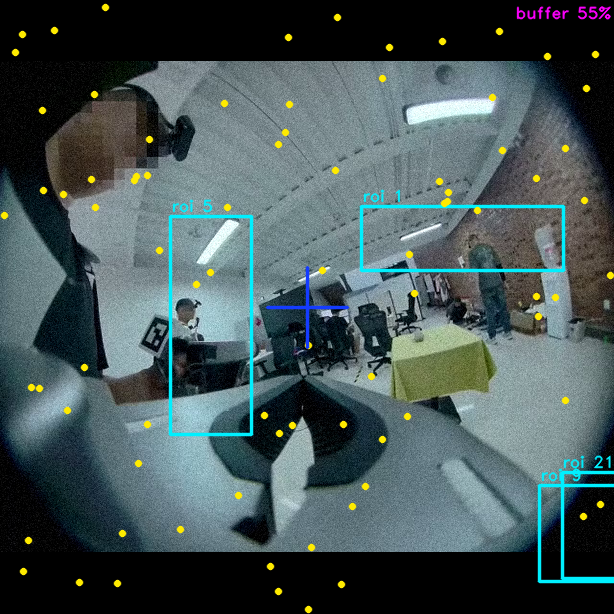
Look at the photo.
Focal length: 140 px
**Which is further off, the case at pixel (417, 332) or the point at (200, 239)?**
The point at (200, 239)

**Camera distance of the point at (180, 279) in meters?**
Around 2.38 m

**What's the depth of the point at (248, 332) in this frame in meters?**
Around 2.73 m

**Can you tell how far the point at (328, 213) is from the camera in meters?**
Around 2.42 m

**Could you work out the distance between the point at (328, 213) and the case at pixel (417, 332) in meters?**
Around 2.42 m

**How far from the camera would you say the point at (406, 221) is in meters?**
Around 3.09 m

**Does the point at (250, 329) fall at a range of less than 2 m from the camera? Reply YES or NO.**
NO

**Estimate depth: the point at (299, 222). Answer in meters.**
Around 2.50 m

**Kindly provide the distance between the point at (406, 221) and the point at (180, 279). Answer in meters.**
Around 5.52 m

